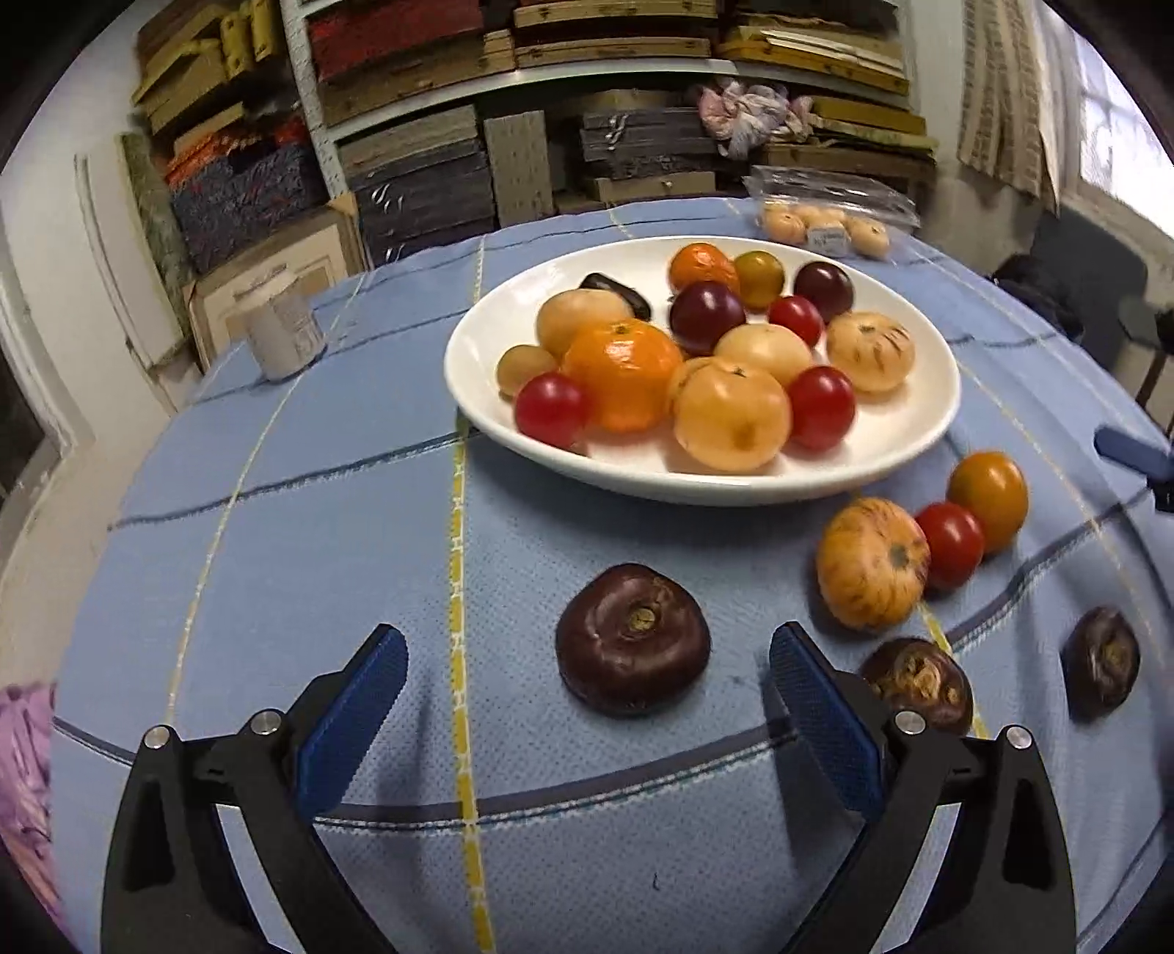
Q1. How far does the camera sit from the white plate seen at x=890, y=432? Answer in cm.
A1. It's 16.0 centimetres away.

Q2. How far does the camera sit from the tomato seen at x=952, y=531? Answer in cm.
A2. It's 11.2 centimetres away.

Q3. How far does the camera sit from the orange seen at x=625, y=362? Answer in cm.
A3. It's 15.7 centimetres away.

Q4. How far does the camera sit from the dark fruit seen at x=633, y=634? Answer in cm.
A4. It's 11.3 centimetres away.

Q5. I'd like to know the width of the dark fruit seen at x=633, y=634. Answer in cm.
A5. Approximately 4.0 centimetres.

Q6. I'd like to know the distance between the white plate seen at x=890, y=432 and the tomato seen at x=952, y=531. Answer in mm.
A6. Looks like 62 millimetres.

